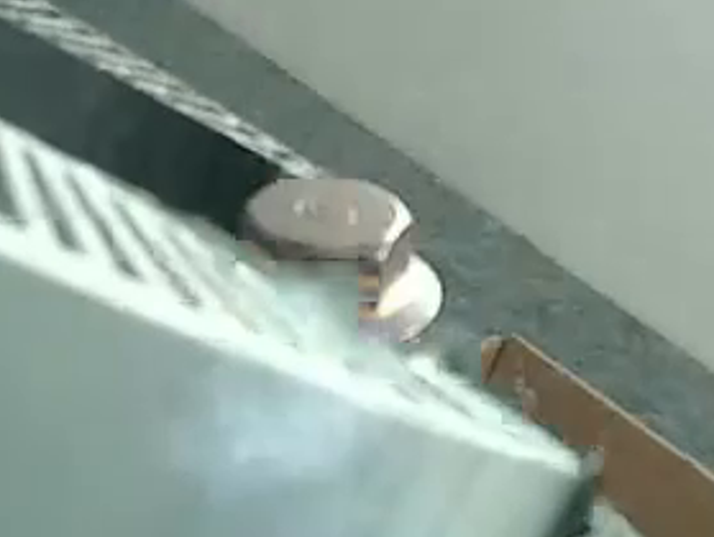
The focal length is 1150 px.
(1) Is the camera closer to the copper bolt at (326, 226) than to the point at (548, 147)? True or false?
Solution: True.
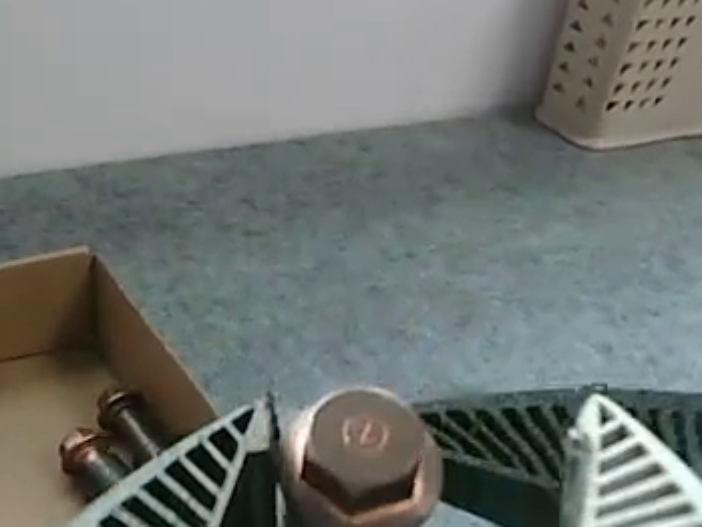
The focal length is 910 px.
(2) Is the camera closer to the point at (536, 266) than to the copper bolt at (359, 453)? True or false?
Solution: False.
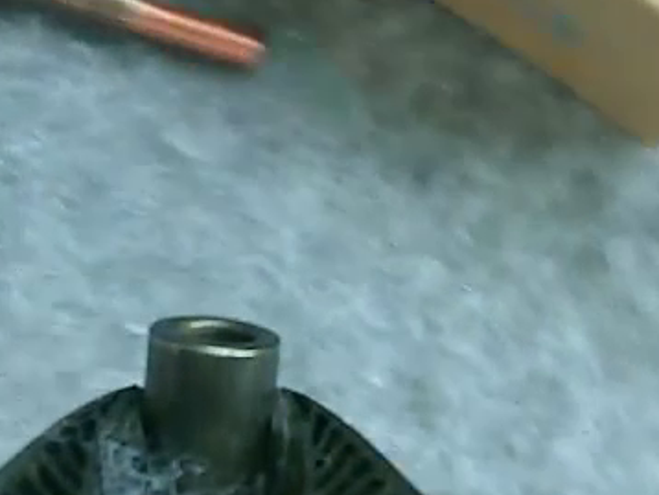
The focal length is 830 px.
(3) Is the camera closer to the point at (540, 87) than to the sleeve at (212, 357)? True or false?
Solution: False.
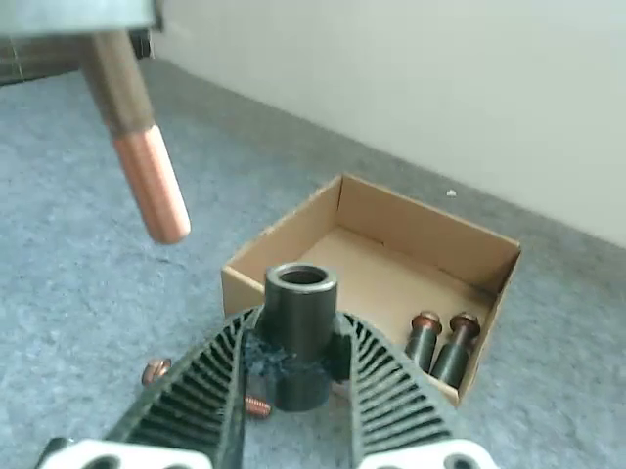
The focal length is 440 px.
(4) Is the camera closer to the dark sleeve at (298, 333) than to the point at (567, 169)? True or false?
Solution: True.
